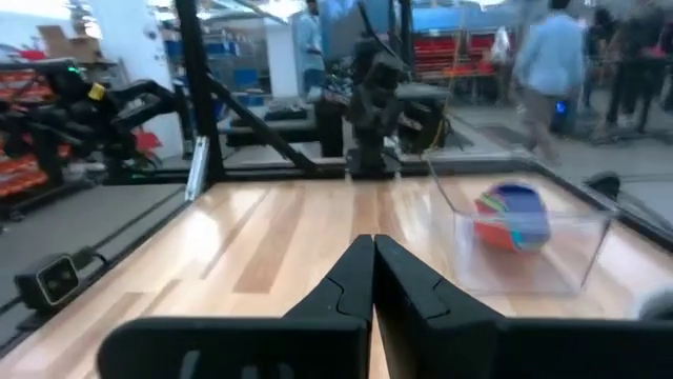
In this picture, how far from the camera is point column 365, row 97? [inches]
22.1 inches.
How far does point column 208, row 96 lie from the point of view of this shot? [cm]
73.2 centimeters.
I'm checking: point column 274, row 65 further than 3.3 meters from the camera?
Yep.
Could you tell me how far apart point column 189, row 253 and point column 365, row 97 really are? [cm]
36.2 centimeters.
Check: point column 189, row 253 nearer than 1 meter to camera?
Yep.
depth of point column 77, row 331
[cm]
34.9 centimeters.
